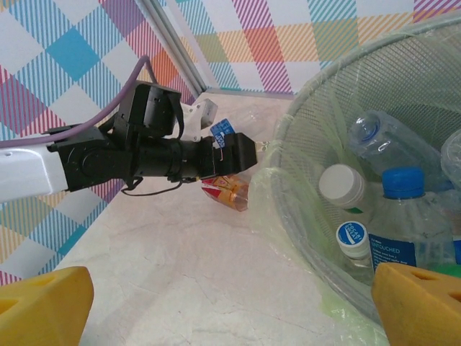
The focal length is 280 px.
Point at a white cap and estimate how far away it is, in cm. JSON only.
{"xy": [351, 233], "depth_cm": 28.0}
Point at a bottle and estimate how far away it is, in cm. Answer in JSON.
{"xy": [408, 228], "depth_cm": 24.1}
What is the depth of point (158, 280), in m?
0.537
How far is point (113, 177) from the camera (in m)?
0.339
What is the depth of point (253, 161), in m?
0.440
